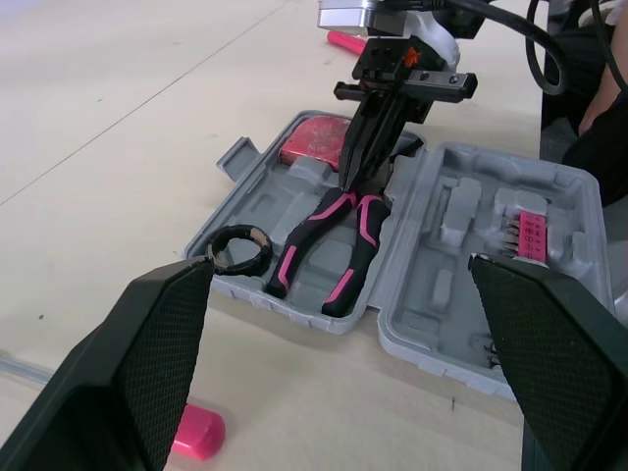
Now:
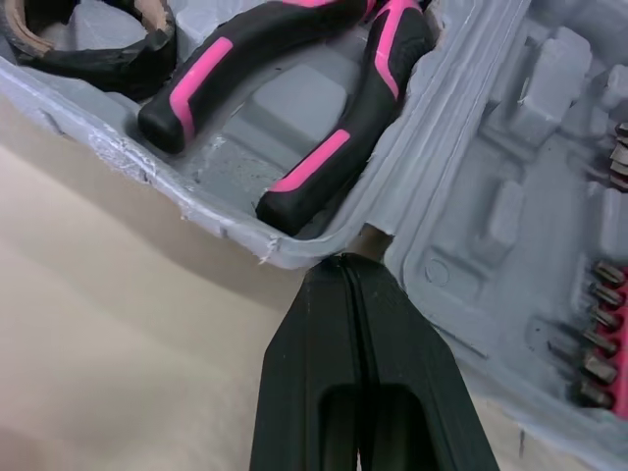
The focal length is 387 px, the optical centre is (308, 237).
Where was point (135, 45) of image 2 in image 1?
[258, 255]
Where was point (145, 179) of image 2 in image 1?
[272, 308]
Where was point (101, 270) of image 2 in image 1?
[260, 351]
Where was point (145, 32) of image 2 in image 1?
[259, 247]
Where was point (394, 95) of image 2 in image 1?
[373, 244]
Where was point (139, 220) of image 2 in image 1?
[271, 327]
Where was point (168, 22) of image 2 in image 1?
[267, 240]
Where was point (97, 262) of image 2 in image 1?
[257, 348]
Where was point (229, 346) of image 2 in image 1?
[321, 374]
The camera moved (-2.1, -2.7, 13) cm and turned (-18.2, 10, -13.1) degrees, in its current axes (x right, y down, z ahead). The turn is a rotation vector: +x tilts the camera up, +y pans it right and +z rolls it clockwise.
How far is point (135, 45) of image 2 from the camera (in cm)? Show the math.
Same point in image 1: (258, 255)
Lens distortion: small
Corrected for the turn = (258, 255) rotated by (18.2, -10, 13.1) degrees = (195, 107)
Parallax in y = 107 - 45 = 62 px
Pixels from centre = 107 - 237 = -130 px
Depth = (focal length * move down - pixels from centre * move ahead) / parallax = (387 * (-2.7) - (-130) * 13) / 62 = (-1044.9 - (-1690)) / 62 = 645.1 / 62 = 10.4 cm
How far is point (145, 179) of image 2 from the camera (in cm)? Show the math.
Same point in image 1: (272, 308)
Lens distortion: small
Corrected for the turn = (272, 308) rotated by (18.2, -10, 13.1) degrees = (201, 167)
Parallax in x = 201 - 145 = 56 px
Pixels from centre = 201 - 308 = -107 px
Depth = (focal length * move right - pixels from centre * move ahead) / parallax = (387 * (-2.1) - (-107) * 13) / 56 = (-812.7 - (-1391)) / 56 = 578.3 / 56 = 10.3 cm
